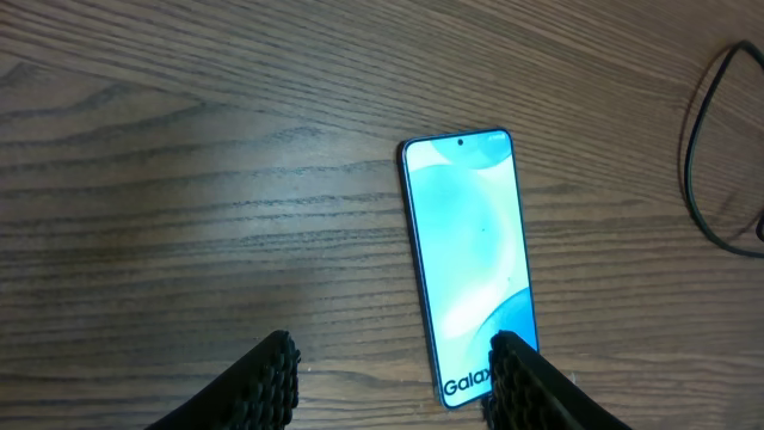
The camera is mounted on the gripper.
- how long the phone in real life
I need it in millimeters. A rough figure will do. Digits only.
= 157
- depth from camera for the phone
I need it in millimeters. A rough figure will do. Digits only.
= 225
